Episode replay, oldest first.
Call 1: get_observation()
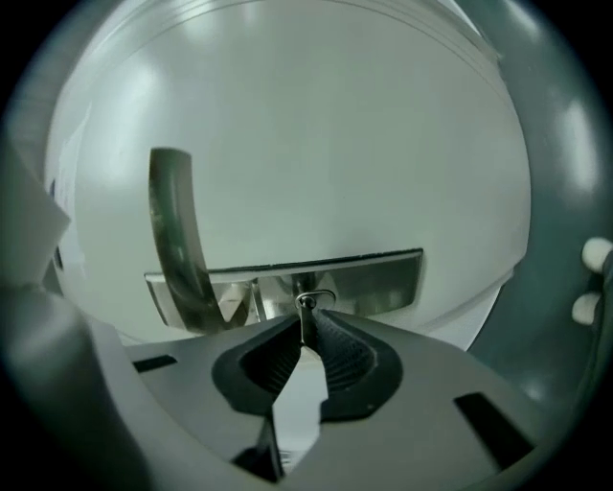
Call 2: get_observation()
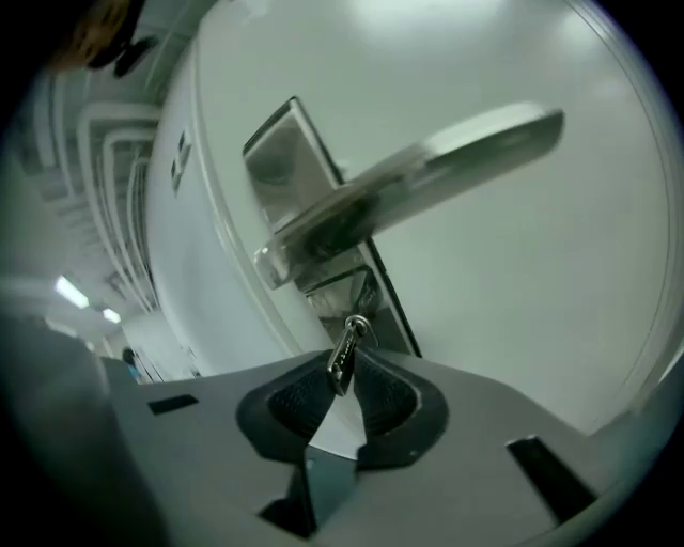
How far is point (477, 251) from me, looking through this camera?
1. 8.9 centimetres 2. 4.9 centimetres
1.
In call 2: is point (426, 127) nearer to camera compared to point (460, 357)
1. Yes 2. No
1.
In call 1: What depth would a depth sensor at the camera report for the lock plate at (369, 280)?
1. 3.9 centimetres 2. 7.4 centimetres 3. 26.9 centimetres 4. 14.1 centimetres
4.
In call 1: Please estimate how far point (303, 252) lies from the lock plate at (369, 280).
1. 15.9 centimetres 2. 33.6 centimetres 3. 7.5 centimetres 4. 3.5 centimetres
3.
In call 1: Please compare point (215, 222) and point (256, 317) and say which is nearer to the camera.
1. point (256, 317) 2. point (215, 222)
2.
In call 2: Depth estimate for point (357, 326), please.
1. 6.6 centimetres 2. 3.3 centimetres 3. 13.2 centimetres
3.
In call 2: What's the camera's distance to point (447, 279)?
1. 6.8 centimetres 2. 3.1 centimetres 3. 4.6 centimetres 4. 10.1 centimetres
4.
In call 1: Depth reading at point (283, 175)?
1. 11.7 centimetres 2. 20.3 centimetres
1.
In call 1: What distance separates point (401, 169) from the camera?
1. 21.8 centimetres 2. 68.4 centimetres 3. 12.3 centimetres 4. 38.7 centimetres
3.
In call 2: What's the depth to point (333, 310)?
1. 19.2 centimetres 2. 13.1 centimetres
2.
